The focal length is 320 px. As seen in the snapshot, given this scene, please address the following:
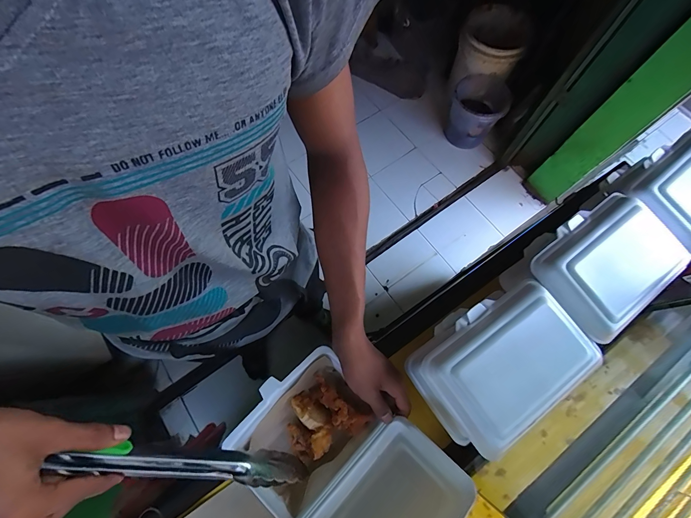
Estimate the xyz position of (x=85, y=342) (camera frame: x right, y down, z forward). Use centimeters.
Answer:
(-81.6, 26.4, 101.4)

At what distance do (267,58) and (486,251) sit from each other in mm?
1415

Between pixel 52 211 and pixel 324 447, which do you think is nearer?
pixel 52 211

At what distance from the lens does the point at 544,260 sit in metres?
0.404

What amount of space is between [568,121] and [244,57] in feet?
4.608

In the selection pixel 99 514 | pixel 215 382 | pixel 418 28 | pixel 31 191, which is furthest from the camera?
pixel 418 28

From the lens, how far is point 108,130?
0.495 feet

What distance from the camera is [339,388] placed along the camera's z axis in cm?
44.0

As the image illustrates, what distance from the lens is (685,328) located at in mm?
420

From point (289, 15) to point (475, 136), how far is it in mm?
1458

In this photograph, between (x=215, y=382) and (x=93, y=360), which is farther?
(x=215, y=382)

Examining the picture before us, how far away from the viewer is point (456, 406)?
1.162 ft

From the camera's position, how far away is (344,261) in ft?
1.315

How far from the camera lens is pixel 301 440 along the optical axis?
1.384ft

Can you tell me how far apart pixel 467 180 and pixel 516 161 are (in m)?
0.268

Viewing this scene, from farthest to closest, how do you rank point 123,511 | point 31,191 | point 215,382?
1. point 215,382
2. point 123,511
3. point 31,191

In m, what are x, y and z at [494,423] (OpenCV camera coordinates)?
(0.155, 0.172, 0.337)

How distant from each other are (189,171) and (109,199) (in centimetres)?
4.4

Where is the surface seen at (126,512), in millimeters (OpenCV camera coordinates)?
(-330, 382, 487)

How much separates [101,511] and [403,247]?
1.225 m

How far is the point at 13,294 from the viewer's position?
0.658ft

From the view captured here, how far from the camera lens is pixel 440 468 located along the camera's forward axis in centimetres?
36.8

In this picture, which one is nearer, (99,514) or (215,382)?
(99,514)
